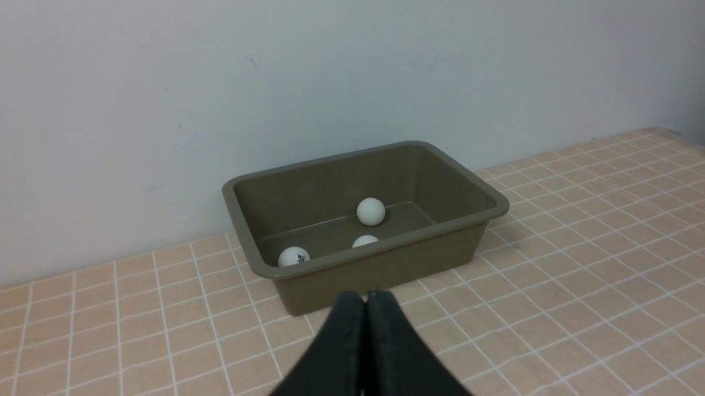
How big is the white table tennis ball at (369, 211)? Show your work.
True span ≈ 4.1 cm
Edge pixels: (356, 211), (385, 211)
Span in the image = 385 − 356 = 29 px
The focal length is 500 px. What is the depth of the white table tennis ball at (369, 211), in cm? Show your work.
Depth = focal length × true span ÷ span in the image = 500 × 4.1 ÷ 29 = 70.7 cm
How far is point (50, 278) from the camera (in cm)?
63.6
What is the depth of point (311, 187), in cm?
69.1
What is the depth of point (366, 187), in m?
0.725
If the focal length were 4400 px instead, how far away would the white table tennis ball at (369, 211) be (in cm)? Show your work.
Depth = focal length × true span ÷ span in the image = 4400 × 4.1 ÷ 29 = 622.1 cm
